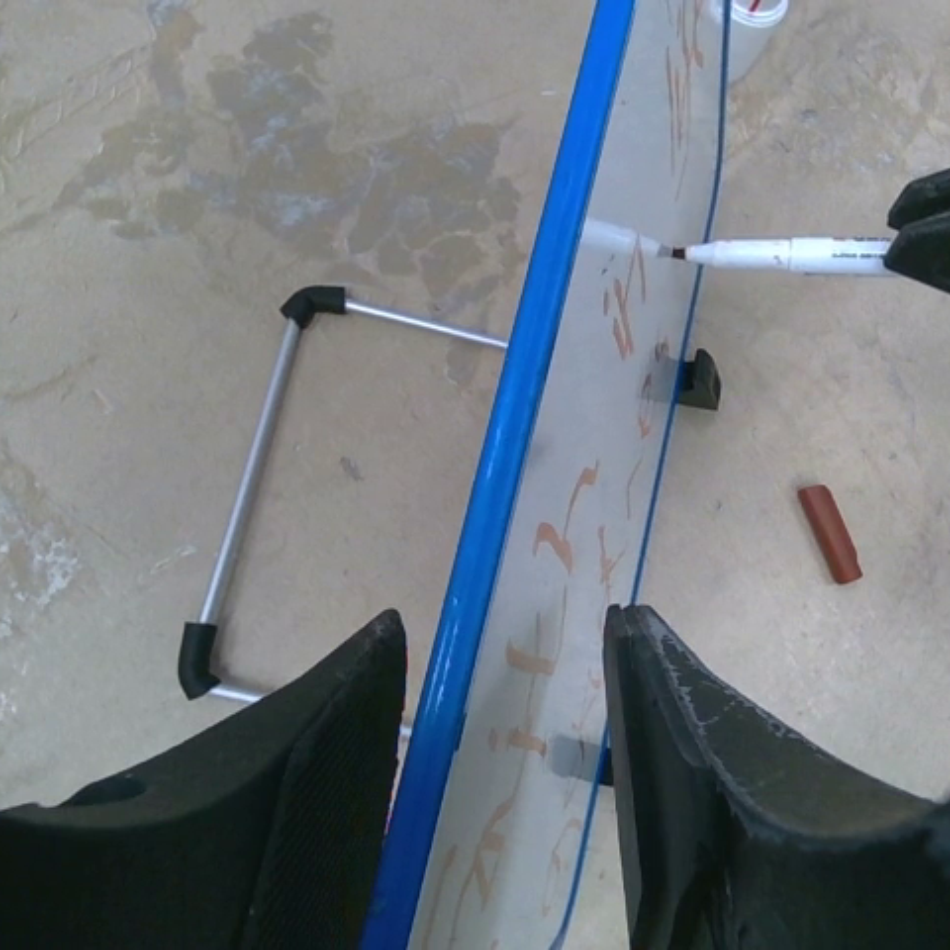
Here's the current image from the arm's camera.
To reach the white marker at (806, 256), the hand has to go right.
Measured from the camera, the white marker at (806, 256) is 22 centimetres away.
